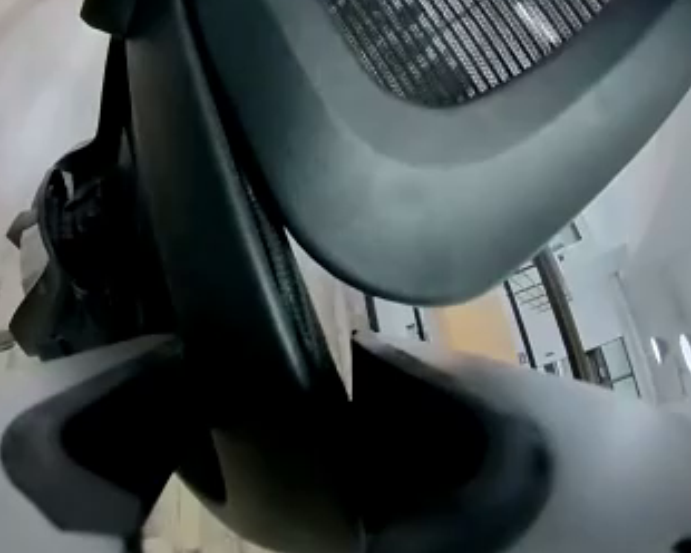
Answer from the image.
Input: How far does pixel (16, 110) lie from the point of view of this shot? In centimeters, please.
Output: about 67.7 centimetres
Input: How far is it from pixel (1, 366) over to pixel (52, 154)? In centimeters, please.
Output: about 66.5 centimetres
Input: Tell me how far into the scene pixel (1, 366) sits, measured from the camera. In centimeters, please.
Output: about 60.9 centimetres
Input: What is the direct line distance between pixel (18, 190) and pixel (25, 52)? In centimeters, please.
Output: about 59.2 centimetres
Input: Between pixel (333, 319) and pixel (5, 277), what's the distance? In centimeters, please.
Output: about 151.1 centimetres
